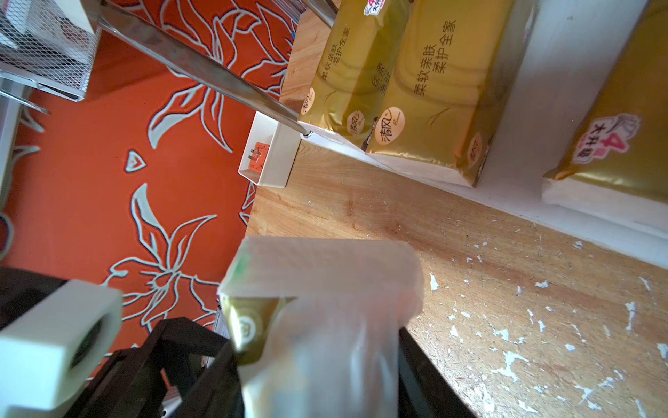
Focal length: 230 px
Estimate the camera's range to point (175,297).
58.7cm
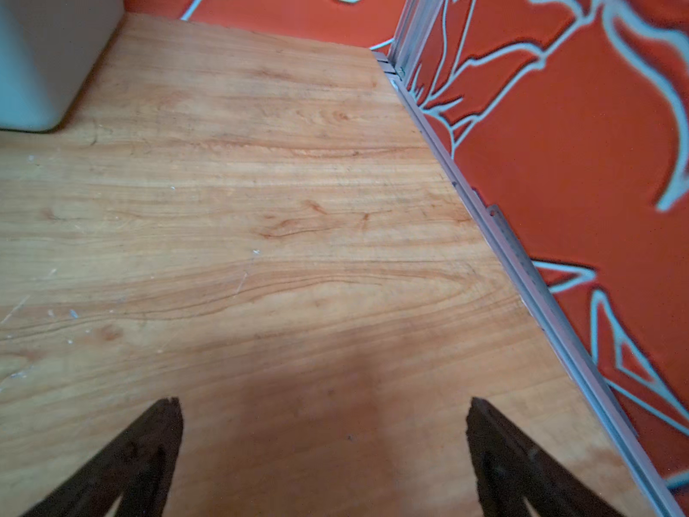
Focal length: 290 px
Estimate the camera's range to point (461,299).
21.7cm
